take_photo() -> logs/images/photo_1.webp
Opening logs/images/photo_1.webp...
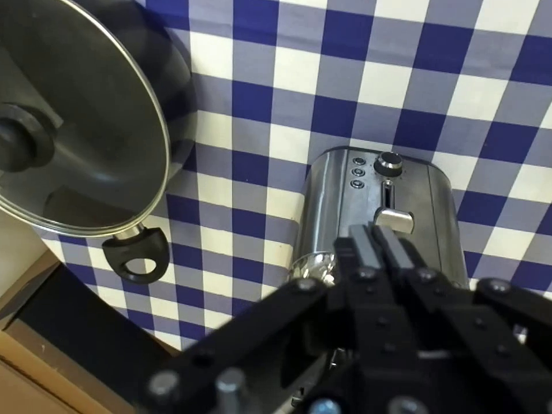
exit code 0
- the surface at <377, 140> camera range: 447 millimeters
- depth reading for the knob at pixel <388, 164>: 397 millimeters
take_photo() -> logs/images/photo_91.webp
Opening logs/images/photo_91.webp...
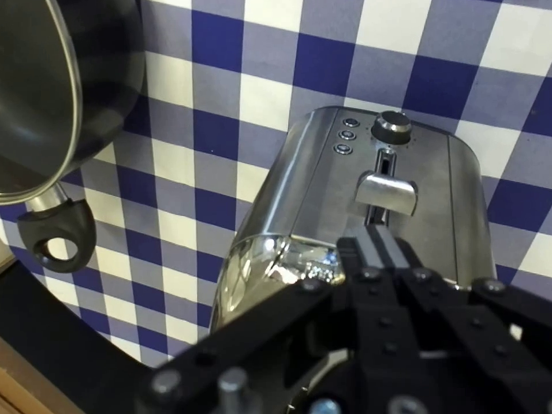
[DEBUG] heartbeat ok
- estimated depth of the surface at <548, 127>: 304 millimeters
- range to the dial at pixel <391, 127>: 278 millimeters
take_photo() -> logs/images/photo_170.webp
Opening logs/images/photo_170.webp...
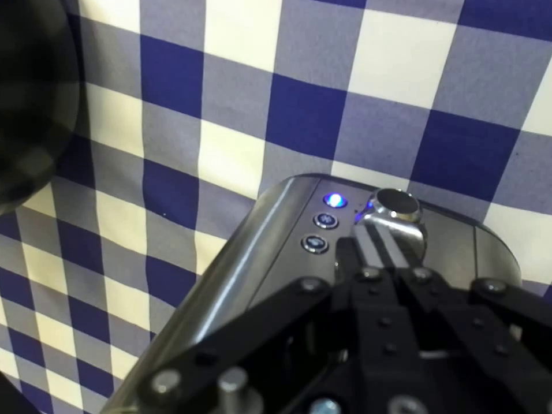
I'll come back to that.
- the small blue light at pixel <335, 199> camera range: 212 millimeters
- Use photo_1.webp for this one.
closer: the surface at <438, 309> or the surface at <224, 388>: the surface at <224, 388>
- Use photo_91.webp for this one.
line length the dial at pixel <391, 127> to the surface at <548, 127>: 126 millimeters
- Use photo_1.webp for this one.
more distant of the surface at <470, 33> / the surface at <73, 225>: the surface at <73, 225>
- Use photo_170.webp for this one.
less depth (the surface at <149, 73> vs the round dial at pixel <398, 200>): the round dial at pixel <398, 200>
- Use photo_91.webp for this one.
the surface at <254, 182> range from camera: 402 millimeters
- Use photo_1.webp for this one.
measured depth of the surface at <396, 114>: 428 millimeters
